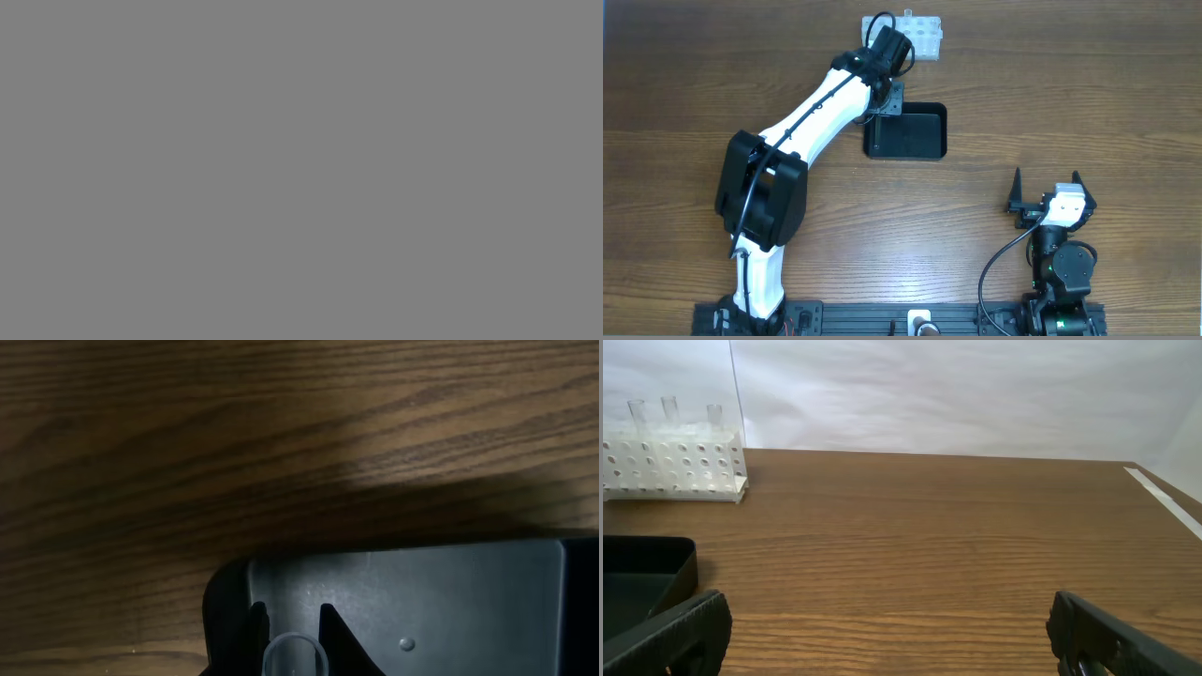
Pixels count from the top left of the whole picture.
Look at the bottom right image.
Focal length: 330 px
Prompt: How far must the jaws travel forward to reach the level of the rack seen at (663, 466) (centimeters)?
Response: That'd be 29.7 centimeters.

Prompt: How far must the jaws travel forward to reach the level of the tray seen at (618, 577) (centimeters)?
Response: That'd be 14.7 centimeters.

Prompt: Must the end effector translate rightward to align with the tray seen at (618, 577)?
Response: no

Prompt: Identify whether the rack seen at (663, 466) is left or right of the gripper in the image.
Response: The rack seen at (663, 466)? left.

